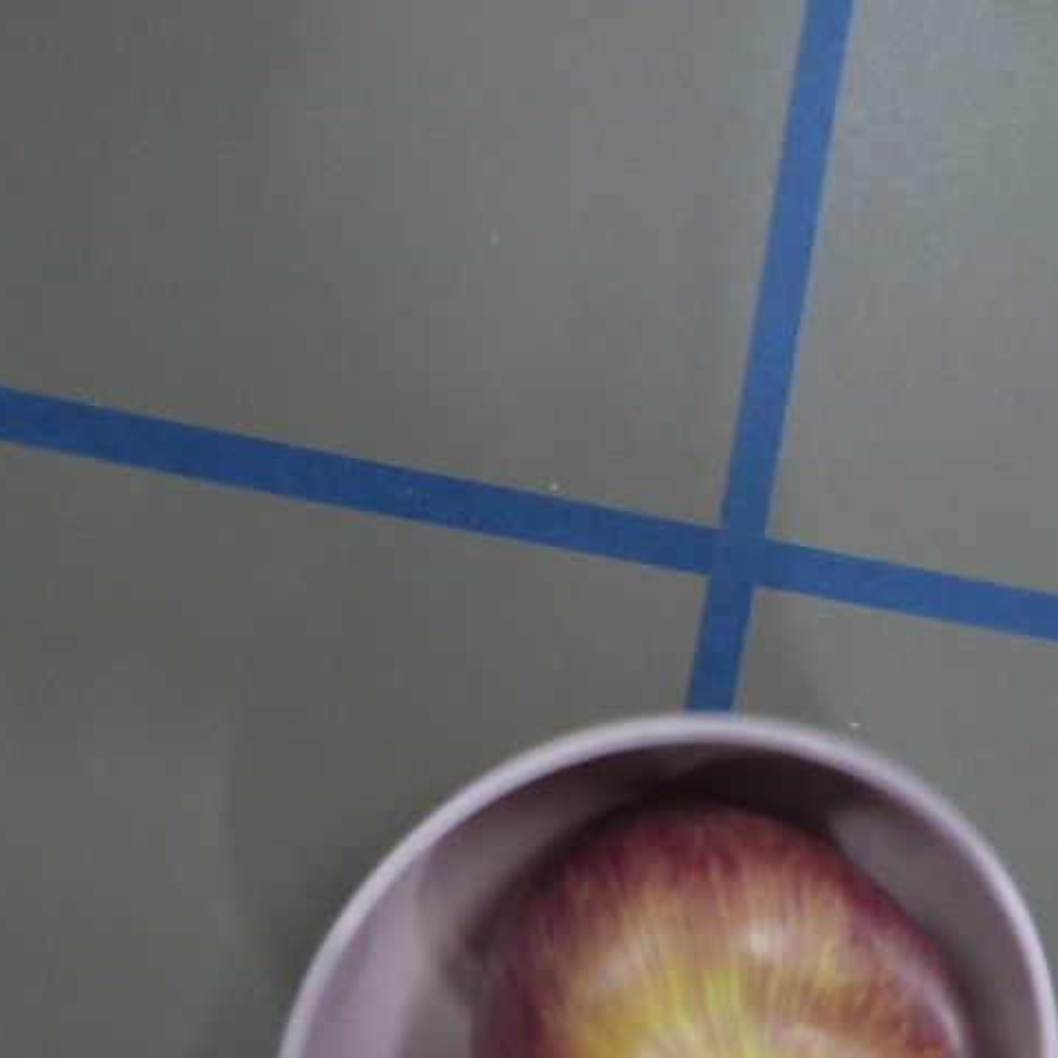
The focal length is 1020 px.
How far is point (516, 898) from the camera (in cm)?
18.5
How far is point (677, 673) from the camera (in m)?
0.211
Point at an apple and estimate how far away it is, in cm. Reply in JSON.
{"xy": [699, 926], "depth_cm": 16.1}
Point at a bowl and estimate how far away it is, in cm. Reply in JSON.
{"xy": [422, 942], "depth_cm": 18.1}
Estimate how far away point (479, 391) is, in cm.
20.5
